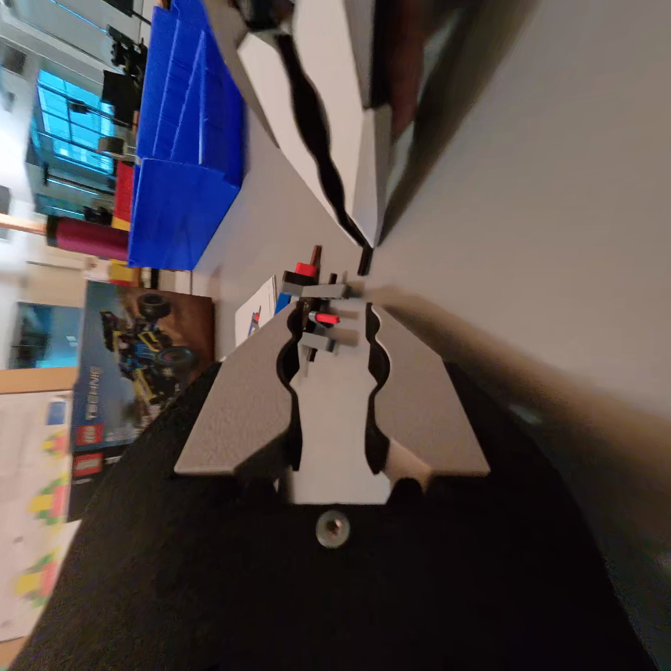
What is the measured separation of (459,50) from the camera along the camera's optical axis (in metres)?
0.130

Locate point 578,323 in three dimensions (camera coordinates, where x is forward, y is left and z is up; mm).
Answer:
(89, -77, 4)

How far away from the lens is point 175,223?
39.9 cm

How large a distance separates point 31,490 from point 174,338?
26.6 centimetres

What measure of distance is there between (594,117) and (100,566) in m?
0.170

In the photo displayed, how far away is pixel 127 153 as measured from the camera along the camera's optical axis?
14.881ft

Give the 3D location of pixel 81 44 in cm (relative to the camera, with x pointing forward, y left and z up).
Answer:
(467.7, 422.4, 484.0)

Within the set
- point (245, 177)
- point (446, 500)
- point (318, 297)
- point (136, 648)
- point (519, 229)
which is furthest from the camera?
point (245, 177)

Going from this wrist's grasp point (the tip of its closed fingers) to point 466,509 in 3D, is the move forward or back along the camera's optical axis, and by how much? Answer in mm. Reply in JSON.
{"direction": "back", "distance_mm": 96}

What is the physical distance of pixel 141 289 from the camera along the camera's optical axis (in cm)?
36.0

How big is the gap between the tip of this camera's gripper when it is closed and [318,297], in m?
0.036

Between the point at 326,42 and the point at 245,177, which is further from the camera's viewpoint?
the point at 245,177

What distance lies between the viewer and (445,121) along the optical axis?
0.435 feet

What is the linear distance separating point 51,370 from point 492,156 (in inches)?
22.14

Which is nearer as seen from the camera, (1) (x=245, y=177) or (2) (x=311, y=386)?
(2) (x=311, y=386)

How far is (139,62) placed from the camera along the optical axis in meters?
2.393

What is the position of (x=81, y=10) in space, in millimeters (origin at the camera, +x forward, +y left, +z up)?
(4406, 3979, 5090)

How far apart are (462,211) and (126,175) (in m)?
2.399

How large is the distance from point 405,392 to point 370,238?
0.098 m

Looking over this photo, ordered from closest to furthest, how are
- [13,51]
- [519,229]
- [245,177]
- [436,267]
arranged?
[519,229] < [436,267] < [245,177] < [13,51]

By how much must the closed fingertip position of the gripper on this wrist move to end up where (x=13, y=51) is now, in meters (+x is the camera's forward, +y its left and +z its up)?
(4.364, 5.161, 4.541)

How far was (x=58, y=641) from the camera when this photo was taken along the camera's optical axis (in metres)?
0.041

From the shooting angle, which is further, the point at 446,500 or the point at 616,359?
the point at 616,359

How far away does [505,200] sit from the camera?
0.109m

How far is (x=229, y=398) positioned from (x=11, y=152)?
817.3 cm

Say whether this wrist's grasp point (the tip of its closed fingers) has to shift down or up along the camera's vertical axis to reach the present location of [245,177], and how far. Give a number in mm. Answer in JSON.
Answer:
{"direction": "up", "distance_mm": 181}

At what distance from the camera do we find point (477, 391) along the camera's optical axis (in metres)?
0.084
